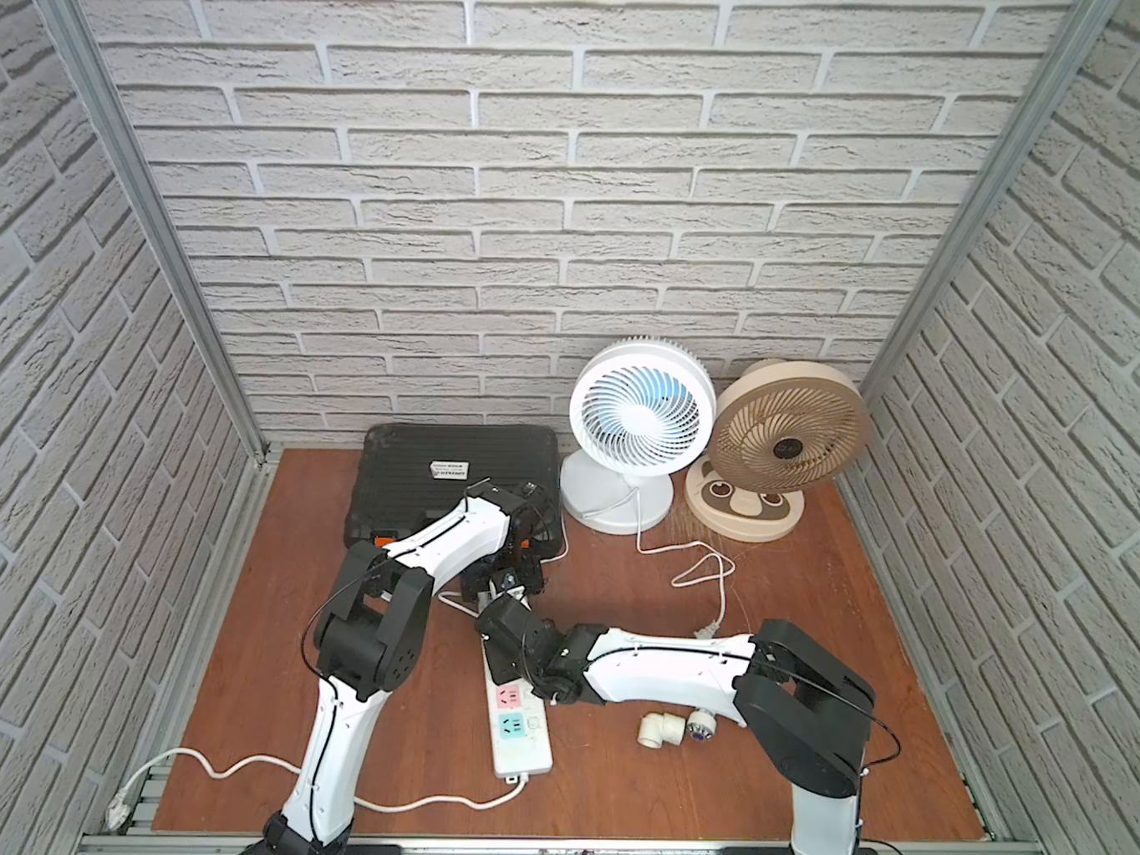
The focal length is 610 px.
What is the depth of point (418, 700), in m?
0.907
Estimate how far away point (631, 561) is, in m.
1.066
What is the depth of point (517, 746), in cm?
83.4
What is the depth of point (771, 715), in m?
0.472
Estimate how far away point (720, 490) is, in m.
1.131
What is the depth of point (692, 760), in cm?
85.2
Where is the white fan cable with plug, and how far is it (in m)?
(710, 629), 0.937 m
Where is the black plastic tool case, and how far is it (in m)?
(402, 475), 1.081 m
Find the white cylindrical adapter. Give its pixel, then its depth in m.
(655, 730), 0.847 m
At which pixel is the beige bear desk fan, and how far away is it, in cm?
(782, 432), 92.3 cm
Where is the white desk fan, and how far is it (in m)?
(637, 421), 0.934 m
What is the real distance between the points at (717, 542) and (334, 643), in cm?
73.7
